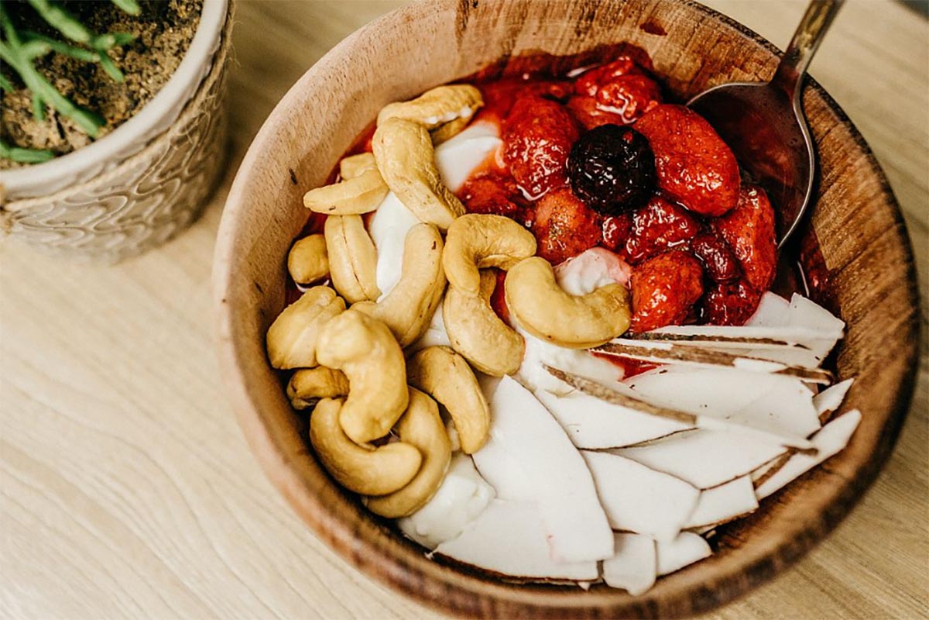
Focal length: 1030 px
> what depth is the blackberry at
About 22.3 centimetres
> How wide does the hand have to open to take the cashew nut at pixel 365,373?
About 1.6 centimetres
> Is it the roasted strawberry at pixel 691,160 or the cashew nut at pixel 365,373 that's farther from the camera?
The roasted strawberry
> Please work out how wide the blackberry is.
About 1.9 centimetres
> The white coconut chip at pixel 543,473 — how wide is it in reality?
About 1.8 centimetres
